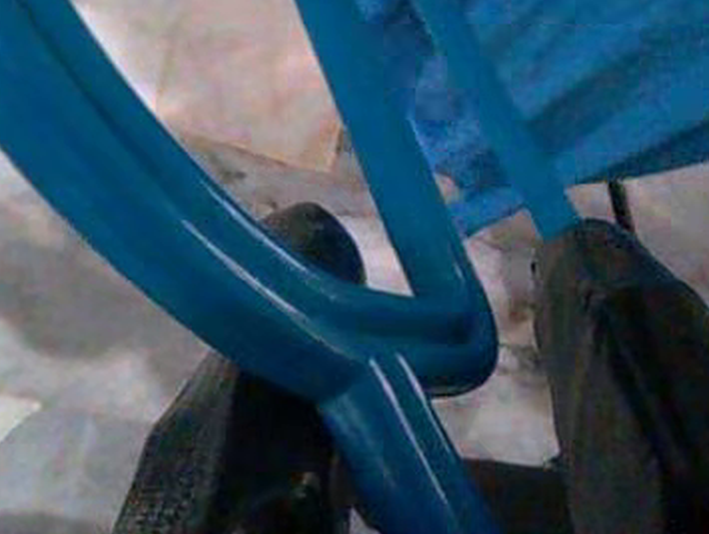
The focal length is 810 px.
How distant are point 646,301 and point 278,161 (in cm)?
78.4

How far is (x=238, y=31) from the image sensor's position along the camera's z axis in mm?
853

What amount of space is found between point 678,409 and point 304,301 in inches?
1.22

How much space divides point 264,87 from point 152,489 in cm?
81.7

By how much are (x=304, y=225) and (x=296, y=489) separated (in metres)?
0.040

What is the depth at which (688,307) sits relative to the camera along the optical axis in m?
0.074

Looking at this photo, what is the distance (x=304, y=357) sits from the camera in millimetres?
67

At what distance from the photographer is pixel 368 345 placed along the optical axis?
7.0cm

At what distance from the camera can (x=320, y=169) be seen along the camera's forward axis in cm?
85.6

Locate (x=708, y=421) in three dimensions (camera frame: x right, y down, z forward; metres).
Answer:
(0.028, 0.012, 0.063)

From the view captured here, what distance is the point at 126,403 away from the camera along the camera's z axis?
73.8cm

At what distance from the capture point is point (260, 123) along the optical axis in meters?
0.842

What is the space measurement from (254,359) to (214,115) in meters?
0.790

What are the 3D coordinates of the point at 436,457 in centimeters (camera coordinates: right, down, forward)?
(0.7, 1.6, 6.9)

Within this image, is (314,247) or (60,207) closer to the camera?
(60,207)

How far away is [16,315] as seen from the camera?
2.370 feet

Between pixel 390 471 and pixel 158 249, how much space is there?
2.6cm

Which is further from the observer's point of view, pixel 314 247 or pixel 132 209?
pixel 314 247

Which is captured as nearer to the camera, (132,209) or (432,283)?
(132,209)

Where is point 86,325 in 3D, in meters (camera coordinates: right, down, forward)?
(-0.240, 0.052, 0.738)

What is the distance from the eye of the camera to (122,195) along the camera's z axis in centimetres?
6.0
